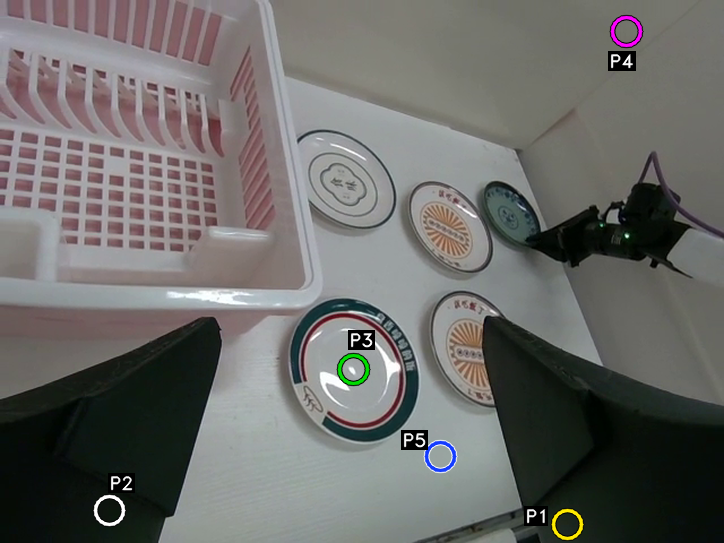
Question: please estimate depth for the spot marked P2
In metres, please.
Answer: 0.087 m.

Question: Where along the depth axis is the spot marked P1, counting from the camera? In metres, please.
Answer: 0.089 m.

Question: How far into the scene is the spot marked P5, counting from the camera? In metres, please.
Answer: 0.553 m.

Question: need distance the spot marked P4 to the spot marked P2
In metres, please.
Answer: 0.999 m.

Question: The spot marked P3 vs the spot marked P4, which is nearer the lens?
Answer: The spot marked P3.

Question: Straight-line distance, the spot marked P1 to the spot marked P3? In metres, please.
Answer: 0.460 m.

